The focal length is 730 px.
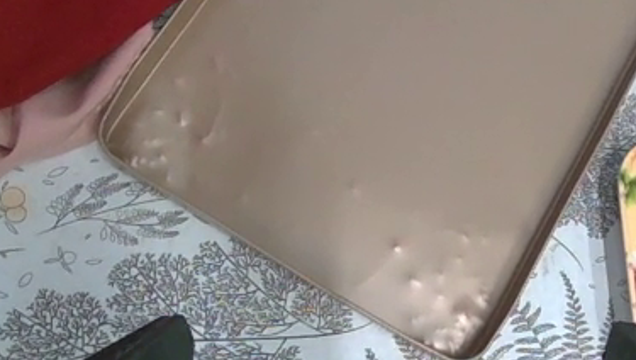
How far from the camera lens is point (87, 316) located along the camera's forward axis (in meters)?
0.327

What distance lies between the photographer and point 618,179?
35.8 cm

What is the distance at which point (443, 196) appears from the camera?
35.0 cm

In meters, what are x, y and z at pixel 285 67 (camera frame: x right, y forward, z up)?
(-0.014, 0.363, 0.054)

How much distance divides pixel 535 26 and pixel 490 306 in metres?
0.149

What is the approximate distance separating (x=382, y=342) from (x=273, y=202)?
8.2 centimetres

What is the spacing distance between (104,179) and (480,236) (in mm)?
176

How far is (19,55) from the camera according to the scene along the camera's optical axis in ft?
1.050

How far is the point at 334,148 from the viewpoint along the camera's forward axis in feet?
1.160

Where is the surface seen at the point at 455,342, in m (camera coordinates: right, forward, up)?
(0.064, 0.332, -0.076)

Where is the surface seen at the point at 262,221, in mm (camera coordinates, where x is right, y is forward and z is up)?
(-25, 343, -20)

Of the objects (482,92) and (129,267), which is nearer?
(129,267)

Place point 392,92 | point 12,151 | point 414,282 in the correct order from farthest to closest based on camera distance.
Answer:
point 392,92
point 414,282
point 12,151

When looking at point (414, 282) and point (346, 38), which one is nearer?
point (414, 282)

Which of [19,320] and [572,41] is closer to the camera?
[19,320]

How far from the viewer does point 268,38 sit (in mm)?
367

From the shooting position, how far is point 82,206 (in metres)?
0.340

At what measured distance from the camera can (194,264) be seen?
13.22 inches

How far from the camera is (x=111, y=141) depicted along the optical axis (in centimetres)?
34.8

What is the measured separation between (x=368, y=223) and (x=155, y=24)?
0.135 meters

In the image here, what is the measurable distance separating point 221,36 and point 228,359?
0.153 meters

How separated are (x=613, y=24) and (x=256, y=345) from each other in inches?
9.78

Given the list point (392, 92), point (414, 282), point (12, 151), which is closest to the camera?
point (12, 151)
